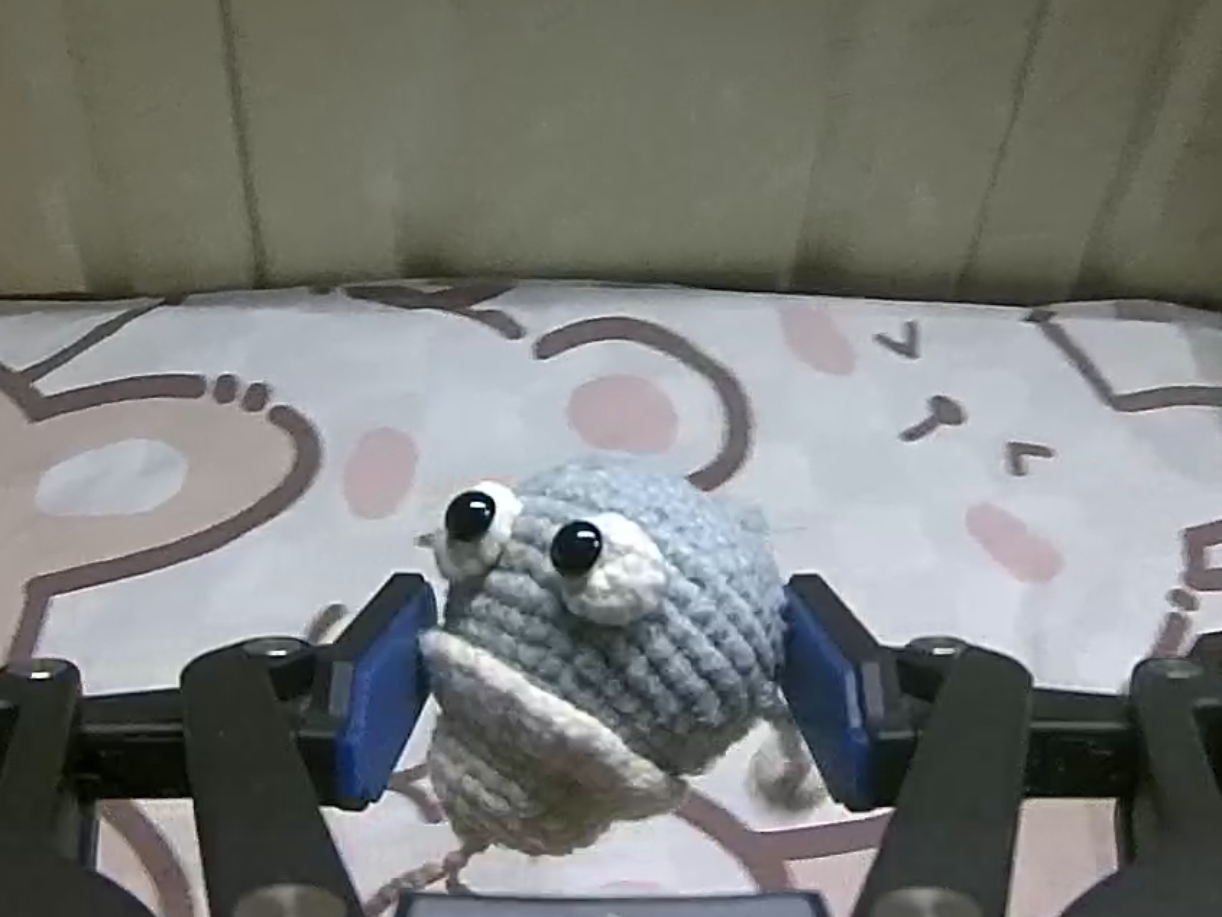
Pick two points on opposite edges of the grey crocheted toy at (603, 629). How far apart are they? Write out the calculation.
Real span ≈ 4.9 cm
Edges: (603, 462), (603, 832)
Span in pixels = 832 - 462 = 370 px
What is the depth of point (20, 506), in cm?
39.5
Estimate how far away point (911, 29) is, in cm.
44.4
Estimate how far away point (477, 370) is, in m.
0.470
